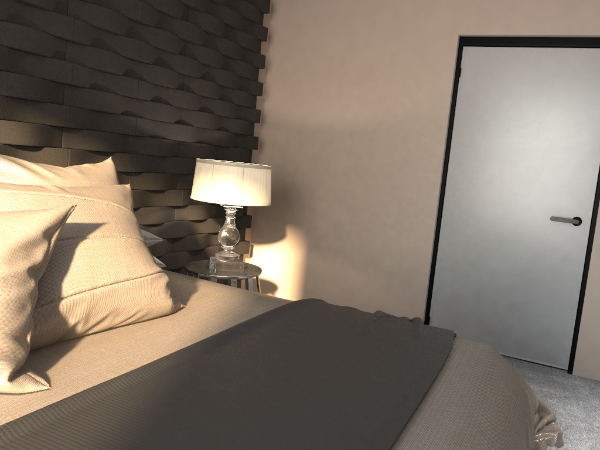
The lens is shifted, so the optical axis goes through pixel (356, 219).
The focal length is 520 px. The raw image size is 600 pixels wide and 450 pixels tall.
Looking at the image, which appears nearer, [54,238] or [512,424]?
[54,238]

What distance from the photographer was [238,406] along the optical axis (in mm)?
1099

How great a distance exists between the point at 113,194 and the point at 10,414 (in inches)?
32.4

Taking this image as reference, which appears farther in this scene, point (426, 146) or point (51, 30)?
point (426, 146)

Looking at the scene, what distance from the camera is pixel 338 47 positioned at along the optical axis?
3.76 metres

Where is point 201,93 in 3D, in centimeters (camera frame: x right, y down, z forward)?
(-97, -80, 324)

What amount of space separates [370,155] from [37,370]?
2771 mm

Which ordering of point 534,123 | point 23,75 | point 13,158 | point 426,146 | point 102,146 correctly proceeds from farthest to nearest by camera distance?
1. point 426,146
2. point 534,123
3. point 102,146
4. point 23,75
5. point 13,158

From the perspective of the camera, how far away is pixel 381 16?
3.62 meters

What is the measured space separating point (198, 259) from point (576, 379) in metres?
2.55

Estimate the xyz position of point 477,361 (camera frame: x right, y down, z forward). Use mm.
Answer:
(396, 467, 1696)

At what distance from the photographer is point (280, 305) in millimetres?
1946

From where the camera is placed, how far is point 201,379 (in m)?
1.20

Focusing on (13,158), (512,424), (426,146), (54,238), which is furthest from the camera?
(426,146)

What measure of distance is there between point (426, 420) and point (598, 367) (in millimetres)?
2435

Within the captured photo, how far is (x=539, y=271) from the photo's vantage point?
3358 mm

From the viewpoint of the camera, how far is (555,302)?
10.9ft

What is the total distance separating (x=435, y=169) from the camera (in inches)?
139

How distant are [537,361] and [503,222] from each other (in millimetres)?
936

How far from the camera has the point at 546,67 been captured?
3.27 m

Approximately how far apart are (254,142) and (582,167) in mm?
2275

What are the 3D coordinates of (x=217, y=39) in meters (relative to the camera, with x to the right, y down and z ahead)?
(-0.90, -1.17, 3.33)

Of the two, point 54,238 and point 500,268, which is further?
point 500,268
